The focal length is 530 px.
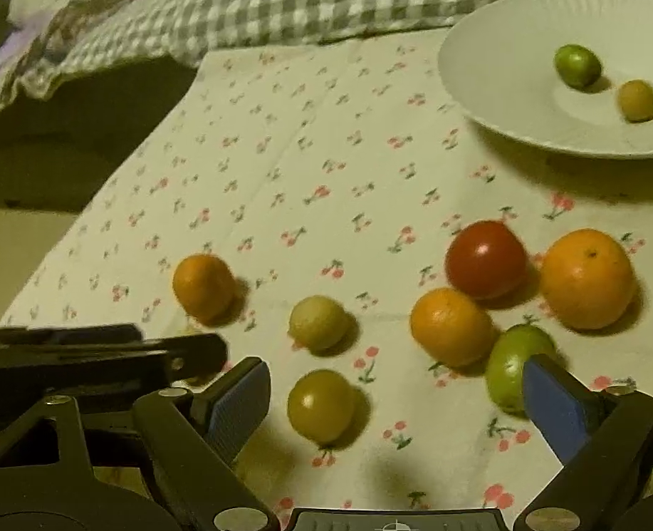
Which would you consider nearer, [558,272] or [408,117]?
[558,272]

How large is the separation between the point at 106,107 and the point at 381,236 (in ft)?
2.02

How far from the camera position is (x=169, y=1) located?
0.64m

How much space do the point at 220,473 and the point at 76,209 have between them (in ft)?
3.84

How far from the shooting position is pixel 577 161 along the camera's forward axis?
26.8 cm

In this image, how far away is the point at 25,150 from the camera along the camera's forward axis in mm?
986

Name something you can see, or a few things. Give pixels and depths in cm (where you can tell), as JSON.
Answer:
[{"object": "yellow-green fruit", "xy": [321, 406], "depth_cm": 21.1}, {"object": "green fruit", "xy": [512, 363]}]

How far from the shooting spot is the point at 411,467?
7.77 inches

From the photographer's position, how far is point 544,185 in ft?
0.88

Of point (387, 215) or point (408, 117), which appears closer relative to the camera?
point (387, 215)

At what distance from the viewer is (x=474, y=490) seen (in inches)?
7.16

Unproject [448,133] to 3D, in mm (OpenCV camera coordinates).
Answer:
(77, -84, 323)

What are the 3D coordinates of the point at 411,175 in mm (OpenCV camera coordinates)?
(52, -55, 319)

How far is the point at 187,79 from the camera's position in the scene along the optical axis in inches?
23.94

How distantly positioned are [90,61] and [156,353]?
0.66 metres

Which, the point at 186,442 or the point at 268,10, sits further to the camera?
the point at 268,10

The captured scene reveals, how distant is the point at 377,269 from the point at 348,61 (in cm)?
25.7

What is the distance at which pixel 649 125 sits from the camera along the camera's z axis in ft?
0.85
